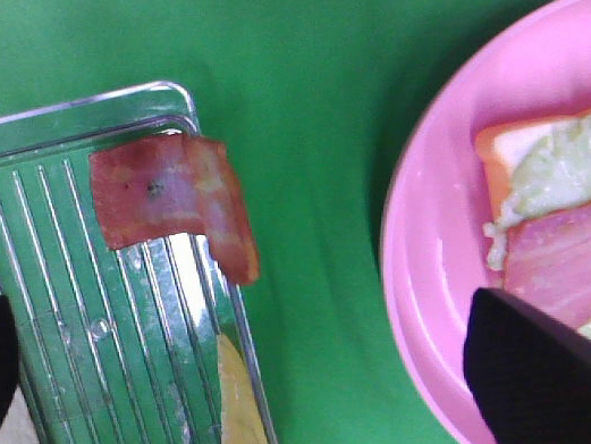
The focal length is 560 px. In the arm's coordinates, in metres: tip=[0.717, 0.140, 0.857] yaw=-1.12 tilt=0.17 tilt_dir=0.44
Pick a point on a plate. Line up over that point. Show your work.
Plate: at (541, 67)
Where the gripper would land: (237, 274)
Error right in the picture ≈ 0.122 m
Error up in the picture ≈ 0.060 m
Picture right, in the arm's axes = (cos(yaw), sin(yaw)) = (cos(-1.12), sin(-1.12)) = (0.436, -0.900)
Picture up, in the arm's axes = (-sin(yaw), cos(yaw)) = (0.900, 0.436)
Move = error right · picture right + error up · picture up = 0.122 · (0.436, -0.900) + 0.060 · (0.900, 0.436) = (0.107, -0.084) m
Target = tip + move = (0.717, 0.140) + (0.107, -0.084) = (0.824, 0.056) m
Length of the move = √(0.107² + (-0.084)²) = 0.136 m
Lined up to begin with (within 0.02 m)? 0.136 ≥ 0.02, so no
